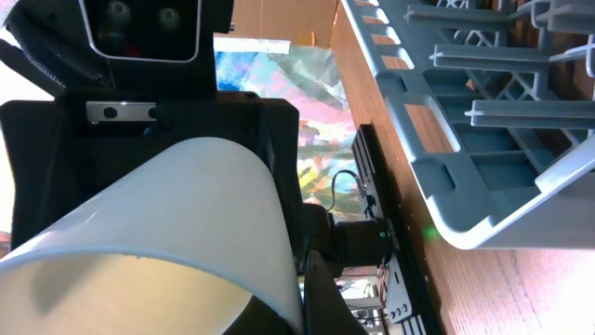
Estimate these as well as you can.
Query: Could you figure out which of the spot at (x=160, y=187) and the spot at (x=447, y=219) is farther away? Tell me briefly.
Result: My answer is the spot at (x=447, y=219).
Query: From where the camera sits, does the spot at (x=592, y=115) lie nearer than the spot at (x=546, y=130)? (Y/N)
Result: Y.
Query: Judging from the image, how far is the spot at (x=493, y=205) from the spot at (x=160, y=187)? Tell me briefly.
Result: Around 18.5 centimetres.
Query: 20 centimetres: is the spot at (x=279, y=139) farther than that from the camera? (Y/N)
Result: N.
